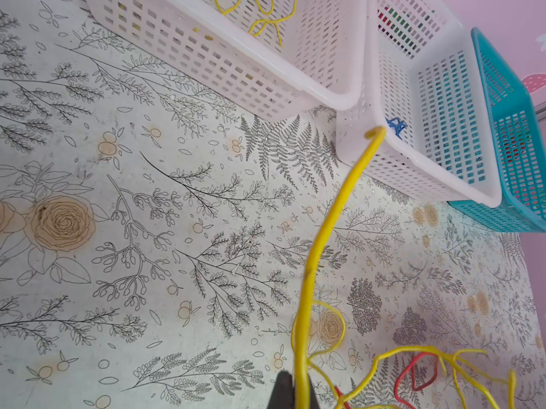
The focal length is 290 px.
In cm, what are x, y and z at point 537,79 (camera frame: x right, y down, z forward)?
(63.6, -27.9, 66.4)

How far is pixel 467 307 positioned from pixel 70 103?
58.3 centimetres

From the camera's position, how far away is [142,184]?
0.843 feet

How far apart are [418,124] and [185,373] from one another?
1.689 feet

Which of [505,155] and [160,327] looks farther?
[505,155]

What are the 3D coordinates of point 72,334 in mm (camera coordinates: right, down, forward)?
(-136, 84, 205)

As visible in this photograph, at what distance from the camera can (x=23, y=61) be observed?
24.2 cm

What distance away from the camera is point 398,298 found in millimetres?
376

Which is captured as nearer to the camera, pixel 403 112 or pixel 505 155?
pixel 403 112

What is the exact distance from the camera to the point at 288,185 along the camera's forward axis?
33.7 cm

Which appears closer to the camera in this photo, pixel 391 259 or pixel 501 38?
pixel 391 259

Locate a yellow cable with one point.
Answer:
(333, 214)

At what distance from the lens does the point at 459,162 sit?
443 mm

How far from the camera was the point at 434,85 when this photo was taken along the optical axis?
0.52 meters

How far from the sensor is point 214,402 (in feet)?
0.76

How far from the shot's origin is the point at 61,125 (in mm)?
241

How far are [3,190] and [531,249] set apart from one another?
38.07 inches

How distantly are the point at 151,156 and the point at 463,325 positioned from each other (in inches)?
19.66
